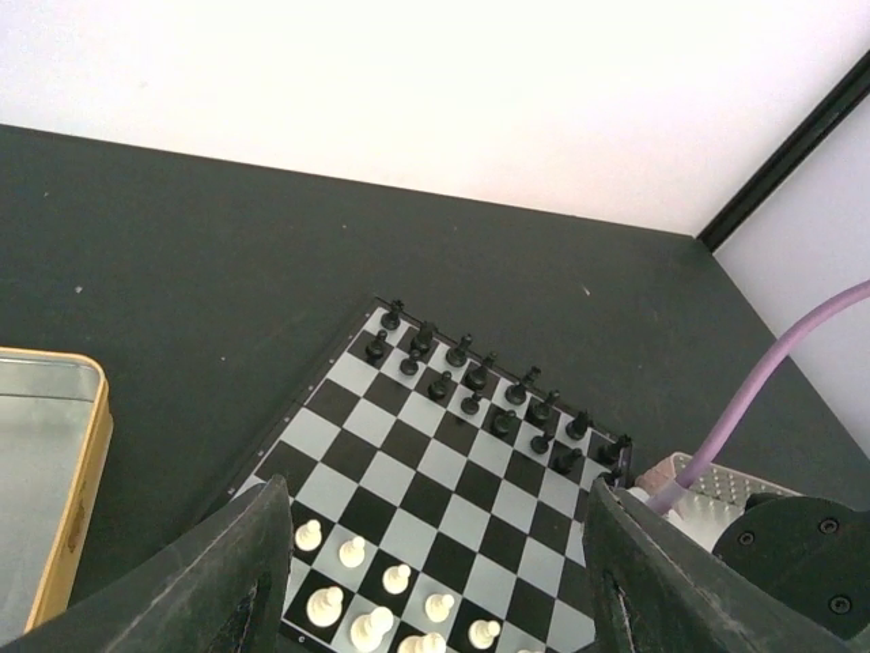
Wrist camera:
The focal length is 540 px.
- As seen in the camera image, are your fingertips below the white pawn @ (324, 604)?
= no
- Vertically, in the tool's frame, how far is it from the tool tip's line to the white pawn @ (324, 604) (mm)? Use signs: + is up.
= -204
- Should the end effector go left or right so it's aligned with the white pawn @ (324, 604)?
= left
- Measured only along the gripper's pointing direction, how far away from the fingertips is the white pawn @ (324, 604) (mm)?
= 135
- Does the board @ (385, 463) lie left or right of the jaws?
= left
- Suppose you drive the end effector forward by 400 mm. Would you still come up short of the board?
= no
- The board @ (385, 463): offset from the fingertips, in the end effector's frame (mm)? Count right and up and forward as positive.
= [-41, -181, 233]
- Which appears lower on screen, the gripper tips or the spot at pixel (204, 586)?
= the spot at pixel (204, 586)
